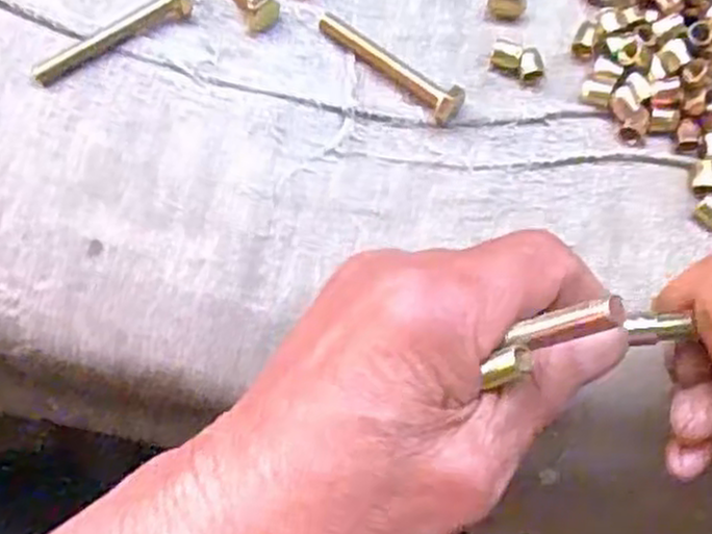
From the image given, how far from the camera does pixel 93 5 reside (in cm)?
31.0

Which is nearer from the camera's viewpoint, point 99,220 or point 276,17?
point 99,220

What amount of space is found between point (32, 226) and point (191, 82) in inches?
3.09

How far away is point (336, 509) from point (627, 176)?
174 mm

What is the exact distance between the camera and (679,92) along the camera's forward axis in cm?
29.6

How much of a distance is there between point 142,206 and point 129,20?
0.259 ft

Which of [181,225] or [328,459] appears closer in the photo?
[328,459]

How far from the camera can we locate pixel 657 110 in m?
0.296

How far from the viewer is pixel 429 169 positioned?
29.4cm

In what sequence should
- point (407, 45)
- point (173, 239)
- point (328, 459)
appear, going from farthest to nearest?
point (407, 45), point (173, 239), point (328, 459)

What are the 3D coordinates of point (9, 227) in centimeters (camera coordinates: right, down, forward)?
(-12.2, -1.4, 28.0)

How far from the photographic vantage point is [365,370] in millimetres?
186

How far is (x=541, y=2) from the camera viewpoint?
31.9 cm

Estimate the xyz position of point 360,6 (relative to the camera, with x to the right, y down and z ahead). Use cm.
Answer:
(0.2, -10.4, 31.4)

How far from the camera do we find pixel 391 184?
0.291 meters

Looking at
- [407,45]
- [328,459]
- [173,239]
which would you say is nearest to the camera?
[328,459]

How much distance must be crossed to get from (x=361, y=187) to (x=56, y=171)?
110 millimetres

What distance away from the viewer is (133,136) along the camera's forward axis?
293 millimetres

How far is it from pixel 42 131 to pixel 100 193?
33mm

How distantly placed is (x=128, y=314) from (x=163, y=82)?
9.0 cm

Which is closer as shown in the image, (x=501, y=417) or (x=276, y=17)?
(x=501, y=417)

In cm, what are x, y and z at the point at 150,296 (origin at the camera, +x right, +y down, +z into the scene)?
(-7.1, 1.0, 27.4)

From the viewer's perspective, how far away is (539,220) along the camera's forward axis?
0.284m
